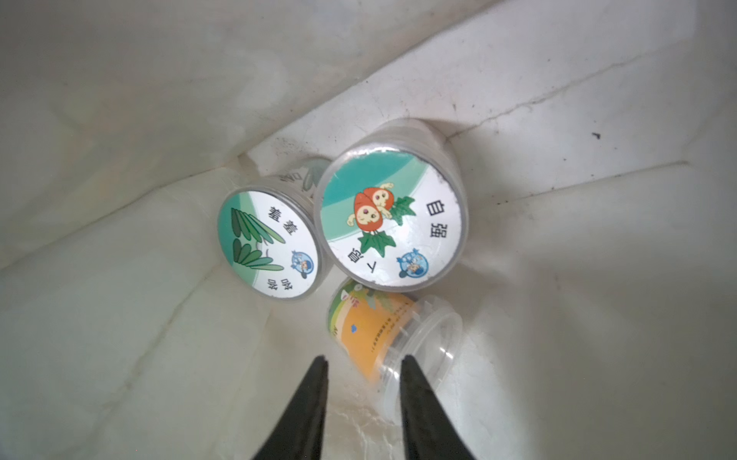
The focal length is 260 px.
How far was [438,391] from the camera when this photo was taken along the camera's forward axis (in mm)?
192

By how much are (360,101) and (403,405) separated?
0.166 m

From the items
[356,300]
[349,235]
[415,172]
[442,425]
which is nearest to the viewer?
[442,425]

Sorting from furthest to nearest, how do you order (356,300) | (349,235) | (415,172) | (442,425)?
(356,300)
(349,235)
(415,172)
(442,425)

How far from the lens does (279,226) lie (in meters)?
0.162

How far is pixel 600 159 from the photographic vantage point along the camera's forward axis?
0.154 m

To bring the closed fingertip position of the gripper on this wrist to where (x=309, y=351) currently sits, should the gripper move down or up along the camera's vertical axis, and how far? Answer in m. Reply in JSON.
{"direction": "down", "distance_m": 0.059}

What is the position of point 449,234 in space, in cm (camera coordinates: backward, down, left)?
(-12.6, 0.3, -4.2)

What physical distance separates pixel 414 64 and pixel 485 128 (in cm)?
5.8

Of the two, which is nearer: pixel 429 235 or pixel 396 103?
pixel 429 235

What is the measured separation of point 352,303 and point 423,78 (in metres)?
0.139

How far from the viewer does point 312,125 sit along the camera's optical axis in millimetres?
195

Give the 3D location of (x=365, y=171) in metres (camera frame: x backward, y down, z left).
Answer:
(-0.130, -0.027, -0.001)

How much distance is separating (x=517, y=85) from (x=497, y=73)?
1.3 centimetres

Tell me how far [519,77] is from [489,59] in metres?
0.019

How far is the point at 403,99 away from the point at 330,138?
6.0 centimetres

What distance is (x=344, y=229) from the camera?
14.3cm

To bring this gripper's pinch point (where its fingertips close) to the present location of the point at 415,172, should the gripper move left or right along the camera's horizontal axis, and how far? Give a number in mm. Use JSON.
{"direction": "right", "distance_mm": 24}

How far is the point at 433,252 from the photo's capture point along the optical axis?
5.17 inches

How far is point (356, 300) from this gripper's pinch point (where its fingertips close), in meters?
0.071

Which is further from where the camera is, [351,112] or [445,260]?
[351,112]

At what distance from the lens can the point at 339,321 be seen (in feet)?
0.542

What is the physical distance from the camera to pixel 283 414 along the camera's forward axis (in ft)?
0.223

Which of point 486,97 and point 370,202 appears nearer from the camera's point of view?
point 370,202

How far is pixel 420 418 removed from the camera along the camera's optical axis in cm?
7.0

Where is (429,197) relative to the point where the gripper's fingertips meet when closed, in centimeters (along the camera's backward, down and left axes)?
(-3.0, -6.4, -3.1)

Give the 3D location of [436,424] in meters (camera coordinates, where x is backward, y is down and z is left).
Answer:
(-0.064, 0.046, -0.018)
